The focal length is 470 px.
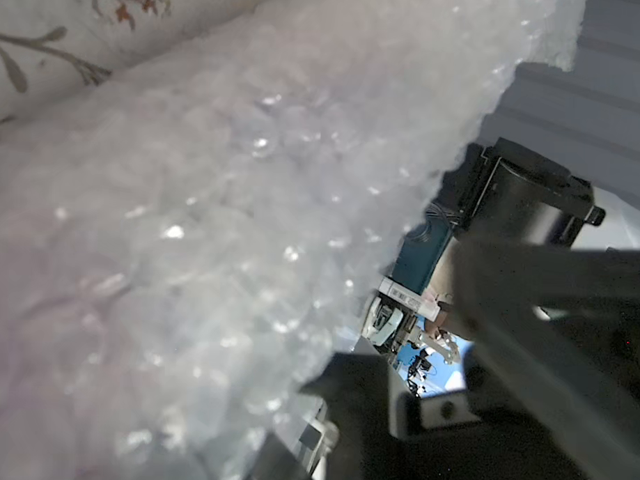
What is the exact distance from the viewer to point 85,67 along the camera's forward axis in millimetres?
89

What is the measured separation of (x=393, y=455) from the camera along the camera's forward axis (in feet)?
0.526

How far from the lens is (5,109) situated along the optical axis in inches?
2.97

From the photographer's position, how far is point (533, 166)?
0.402 meters

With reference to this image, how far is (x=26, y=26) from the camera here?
7.2 cm

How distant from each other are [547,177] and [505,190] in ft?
0.093

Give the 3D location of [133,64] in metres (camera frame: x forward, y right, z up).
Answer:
(0.101, -0.044, 0.039)

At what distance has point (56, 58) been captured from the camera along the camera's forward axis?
3.17 inches

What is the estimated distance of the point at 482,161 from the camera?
422 mm

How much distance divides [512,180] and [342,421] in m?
0.293

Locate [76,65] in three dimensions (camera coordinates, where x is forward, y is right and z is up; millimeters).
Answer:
(86, -50, 34)

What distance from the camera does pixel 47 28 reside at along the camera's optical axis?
7.6 cm

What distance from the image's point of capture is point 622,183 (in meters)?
0.734

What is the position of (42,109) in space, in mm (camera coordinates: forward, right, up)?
(81, -55, 24)

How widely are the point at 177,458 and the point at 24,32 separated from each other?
71 millimetres
